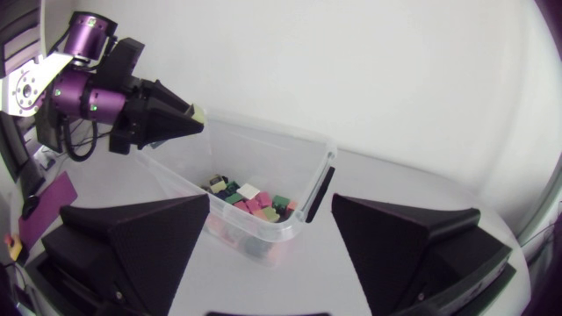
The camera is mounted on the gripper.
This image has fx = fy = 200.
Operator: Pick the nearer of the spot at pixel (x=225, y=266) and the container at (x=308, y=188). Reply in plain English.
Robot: Of the spot at pixel (x=225, y=266) and the container at (x=308, y=188), the shallower in depth is the container at (x=308, y=188).
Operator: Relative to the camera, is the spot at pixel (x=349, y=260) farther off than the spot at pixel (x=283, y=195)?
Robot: No.
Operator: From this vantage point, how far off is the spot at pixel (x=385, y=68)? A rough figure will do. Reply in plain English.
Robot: The camera depth at the spot at pixel (x=385, y=68) is 421 mm.
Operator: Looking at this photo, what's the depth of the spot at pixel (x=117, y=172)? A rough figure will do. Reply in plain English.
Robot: The camera is separated from the spot at pixel (x=117, y=172) by 477 mm.
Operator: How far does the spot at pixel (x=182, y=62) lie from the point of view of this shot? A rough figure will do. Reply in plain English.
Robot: The spot at pixel (x=182, y=62) is at a depth of 675 mm.
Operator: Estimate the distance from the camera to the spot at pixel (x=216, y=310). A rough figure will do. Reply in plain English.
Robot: The distance from the camera to the spot at pixel (x=216, y=310) is 223 mm.
